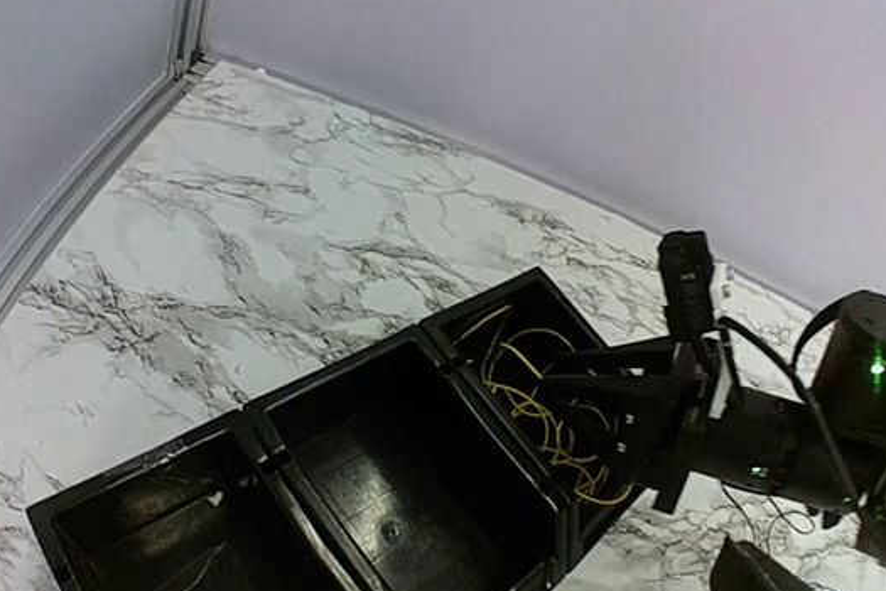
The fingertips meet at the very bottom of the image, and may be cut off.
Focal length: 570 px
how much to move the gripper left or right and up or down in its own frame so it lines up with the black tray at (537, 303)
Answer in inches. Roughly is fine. right: 2 in, down: 4 in
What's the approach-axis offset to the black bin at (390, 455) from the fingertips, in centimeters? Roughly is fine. 22 cm
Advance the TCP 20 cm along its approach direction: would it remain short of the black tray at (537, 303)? yep
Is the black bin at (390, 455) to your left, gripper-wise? yep
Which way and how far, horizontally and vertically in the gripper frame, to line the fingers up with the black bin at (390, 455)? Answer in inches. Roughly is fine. left: 2 in, down: 6 in
